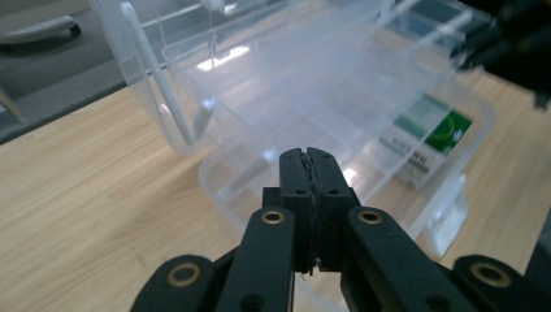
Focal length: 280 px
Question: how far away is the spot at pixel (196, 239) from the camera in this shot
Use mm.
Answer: around 327 mm

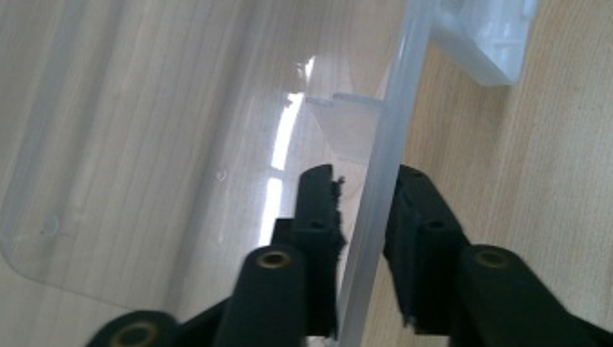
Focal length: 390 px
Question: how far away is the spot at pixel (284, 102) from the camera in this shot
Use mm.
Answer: around 188 mm

